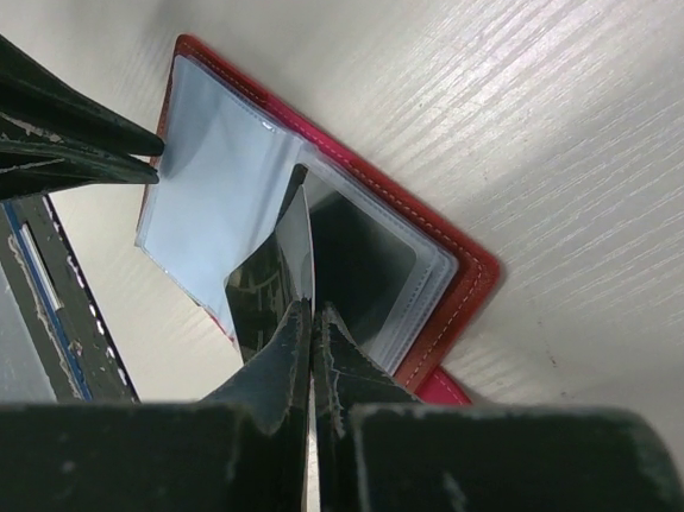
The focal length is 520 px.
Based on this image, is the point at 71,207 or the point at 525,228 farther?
the point at 71,207

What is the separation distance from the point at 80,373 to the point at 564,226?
33.0 cm

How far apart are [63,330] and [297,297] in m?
0.266

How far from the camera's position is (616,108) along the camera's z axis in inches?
4.65

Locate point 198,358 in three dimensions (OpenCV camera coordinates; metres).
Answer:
(-0.071, 0.050, 0.250)

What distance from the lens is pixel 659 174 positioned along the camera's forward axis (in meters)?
0.116

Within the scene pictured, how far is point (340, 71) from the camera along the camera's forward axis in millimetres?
163

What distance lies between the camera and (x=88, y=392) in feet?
1.121

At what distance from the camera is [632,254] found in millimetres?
122

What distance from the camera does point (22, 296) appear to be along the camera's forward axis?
1.255 ft

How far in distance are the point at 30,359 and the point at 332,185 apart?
1.172ft

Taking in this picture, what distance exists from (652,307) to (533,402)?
4.1 centimetres

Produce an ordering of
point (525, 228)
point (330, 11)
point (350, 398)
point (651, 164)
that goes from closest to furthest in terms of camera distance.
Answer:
point (350, 398) → point (651, 164) → point (525, 228) → point (330, 11)

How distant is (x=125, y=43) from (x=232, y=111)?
0.298ft

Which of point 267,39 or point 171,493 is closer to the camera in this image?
point 171,493

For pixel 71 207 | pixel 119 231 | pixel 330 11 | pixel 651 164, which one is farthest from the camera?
pixel 71 207

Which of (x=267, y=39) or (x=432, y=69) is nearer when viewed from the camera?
(x=432, y=69)

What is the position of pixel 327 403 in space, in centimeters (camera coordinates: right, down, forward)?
(-0.2, 2.2, 7.7)

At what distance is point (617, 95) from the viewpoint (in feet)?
0.385

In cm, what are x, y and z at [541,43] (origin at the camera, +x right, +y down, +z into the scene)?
(4.8, -5.1, 12.5)

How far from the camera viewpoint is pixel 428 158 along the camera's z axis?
0.491 feet

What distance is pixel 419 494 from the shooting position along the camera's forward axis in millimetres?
31
